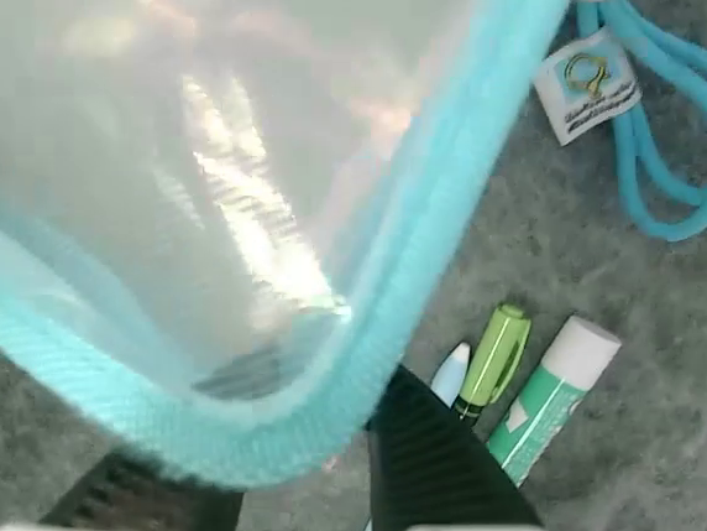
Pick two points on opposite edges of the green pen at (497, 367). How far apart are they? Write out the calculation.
Physical size ~ 1.6 cm
Edges: (473, 356), (512, 374)
Apparent size = sqrt((512 - 473)**2 + (374 - 356)**2) = 43 px
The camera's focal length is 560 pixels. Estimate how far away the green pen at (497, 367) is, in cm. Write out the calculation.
Depth = focal length * physical size / apparent size = 560 * 1.6 / 43 = 20.8 cm
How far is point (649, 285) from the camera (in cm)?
21.1
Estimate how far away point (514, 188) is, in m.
0.200
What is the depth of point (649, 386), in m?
0.225
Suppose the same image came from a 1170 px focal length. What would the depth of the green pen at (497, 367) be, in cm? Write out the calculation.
Depth = focal length * physical size / apparent size = 1170 * 1.6 / 43 = 43.5 cm
